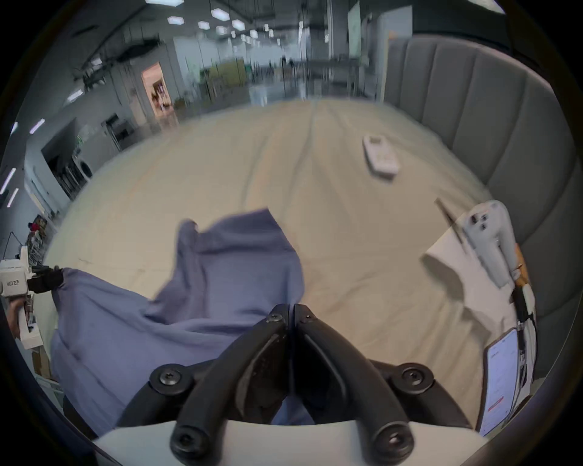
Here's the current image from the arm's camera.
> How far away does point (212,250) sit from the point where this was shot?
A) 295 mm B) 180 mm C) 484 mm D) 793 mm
B)
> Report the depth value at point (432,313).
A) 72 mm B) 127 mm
B)
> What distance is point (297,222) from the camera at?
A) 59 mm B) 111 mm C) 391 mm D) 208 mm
D)
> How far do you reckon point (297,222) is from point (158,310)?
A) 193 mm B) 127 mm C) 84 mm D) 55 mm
A)
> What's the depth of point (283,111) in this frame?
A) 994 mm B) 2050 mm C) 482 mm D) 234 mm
C)
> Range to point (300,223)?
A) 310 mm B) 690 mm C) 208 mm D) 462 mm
C)
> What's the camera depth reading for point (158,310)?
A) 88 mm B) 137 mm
B)
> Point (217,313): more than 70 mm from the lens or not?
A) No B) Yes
B)
